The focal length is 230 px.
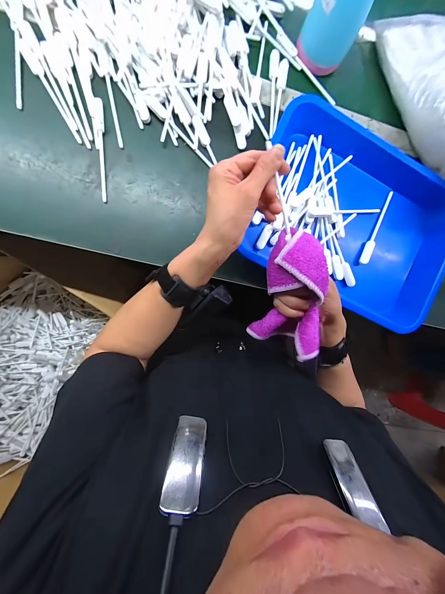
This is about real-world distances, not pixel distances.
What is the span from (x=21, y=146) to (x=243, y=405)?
0.466m

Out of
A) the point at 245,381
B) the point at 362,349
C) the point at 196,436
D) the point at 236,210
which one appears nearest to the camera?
the point at 196,436

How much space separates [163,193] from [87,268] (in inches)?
9.67

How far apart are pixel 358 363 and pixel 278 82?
4.434ft

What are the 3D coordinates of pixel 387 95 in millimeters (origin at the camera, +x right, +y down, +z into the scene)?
(305, -372, 424)

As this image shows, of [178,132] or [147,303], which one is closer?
[147,303]

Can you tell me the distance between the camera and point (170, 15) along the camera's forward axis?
0.319 m

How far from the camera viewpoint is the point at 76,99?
1.094 feet

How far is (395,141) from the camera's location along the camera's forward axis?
0.419 m

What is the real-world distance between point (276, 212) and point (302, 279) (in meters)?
0.084

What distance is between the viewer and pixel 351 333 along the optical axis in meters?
1.270

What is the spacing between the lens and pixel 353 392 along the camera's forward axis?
1.232ft

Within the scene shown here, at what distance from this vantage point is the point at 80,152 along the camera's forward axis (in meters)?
0.343

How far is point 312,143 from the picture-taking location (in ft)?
1.256

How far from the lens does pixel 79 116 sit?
337 millimetres

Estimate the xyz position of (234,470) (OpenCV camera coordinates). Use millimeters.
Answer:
(9, 141, 187)

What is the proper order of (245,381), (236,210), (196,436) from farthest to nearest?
(245,381), (236,210), (196,436)

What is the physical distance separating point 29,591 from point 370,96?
0.751 m

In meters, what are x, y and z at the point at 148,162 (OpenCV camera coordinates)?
(-0.117, -0.213, 0.362)

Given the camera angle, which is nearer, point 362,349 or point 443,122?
point 443,122

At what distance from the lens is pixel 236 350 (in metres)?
0.367

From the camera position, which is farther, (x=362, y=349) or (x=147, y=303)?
(x=362, y=349)

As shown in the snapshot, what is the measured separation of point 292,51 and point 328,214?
0.273 m
